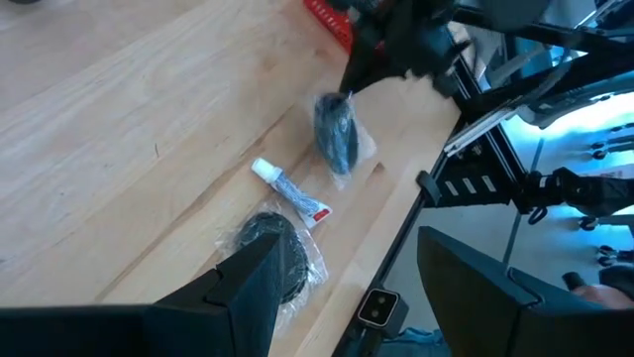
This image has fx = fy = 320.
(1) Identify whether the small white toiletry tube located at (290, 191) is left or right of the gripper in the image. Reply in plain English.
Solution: It's left for the small white toiletry tube located at (290, 191).
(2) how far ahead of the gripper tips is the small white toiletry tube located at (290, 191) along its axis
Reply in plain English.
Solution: 21.8 centimetres along the approach axis.
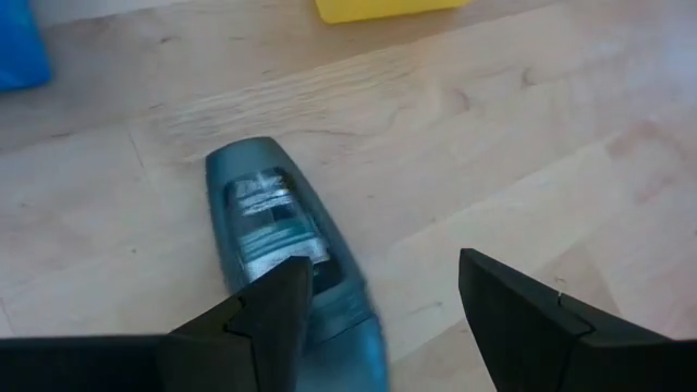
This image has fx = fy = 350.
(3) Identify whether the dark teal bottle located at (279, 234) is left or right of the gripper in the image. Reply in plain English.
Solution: It's left for the dark teal bottle located at (279, 234).
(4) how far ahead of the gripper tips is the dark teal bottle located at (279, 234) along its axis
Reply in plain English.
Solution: 1.3 centimetres along the approach axis.
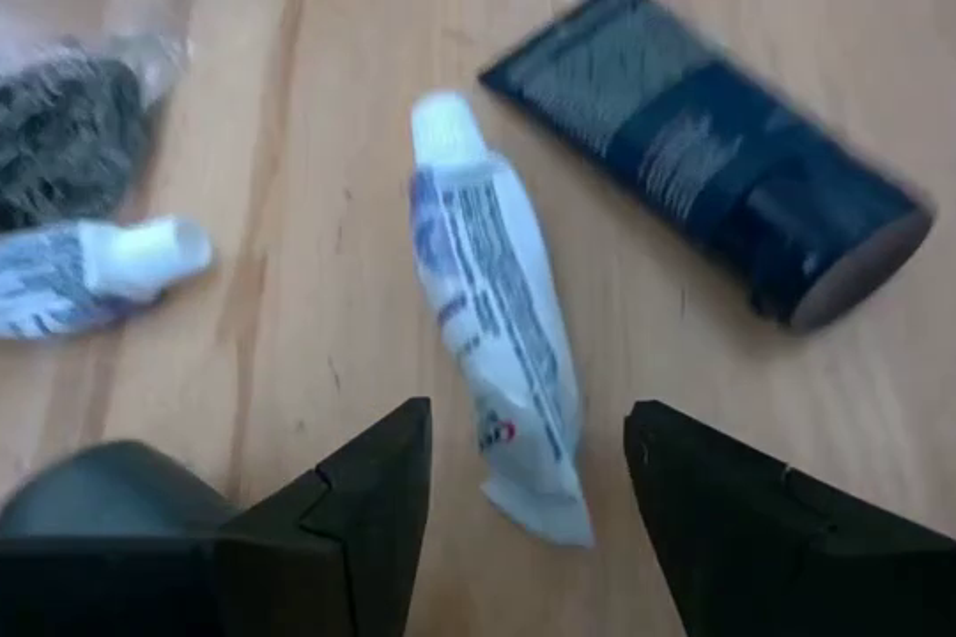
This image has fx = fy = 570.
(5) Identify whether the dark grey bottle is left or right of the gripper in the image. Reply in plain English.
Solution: It's left for the dark grey bottle.
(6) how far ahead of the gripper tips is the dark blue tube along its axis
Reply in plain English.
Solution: 0.8 centimetres along the approach axis.
